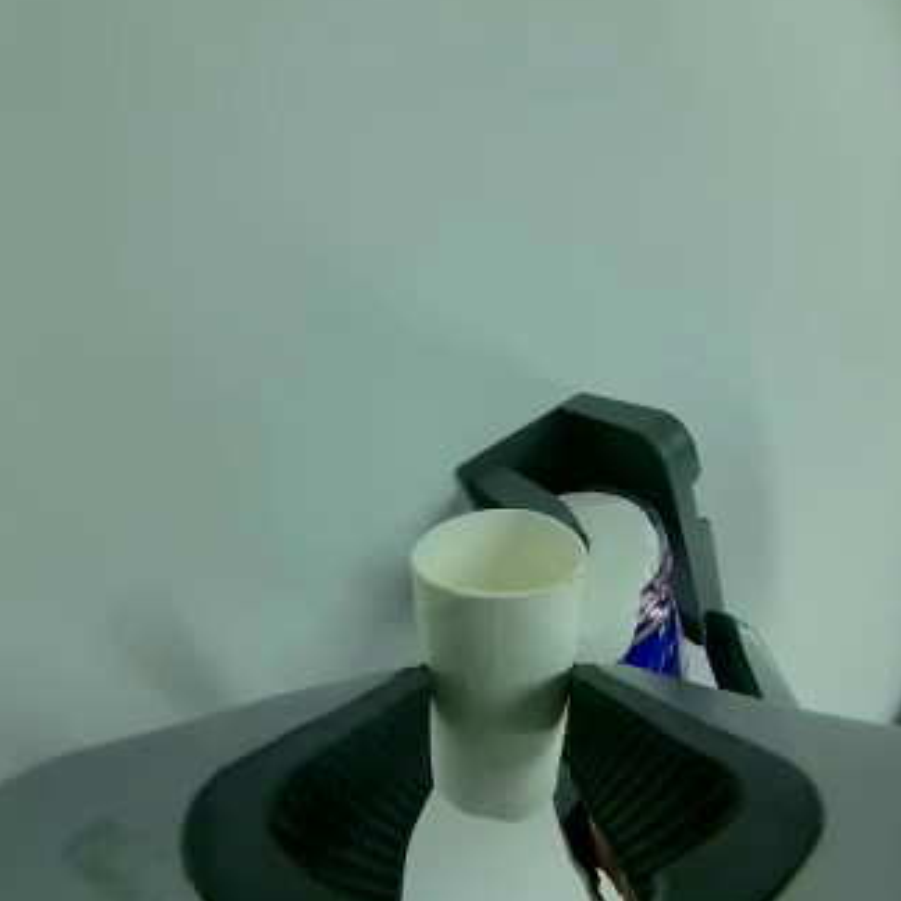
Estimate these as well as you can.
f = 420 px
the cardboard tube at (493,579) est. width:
34 mm.
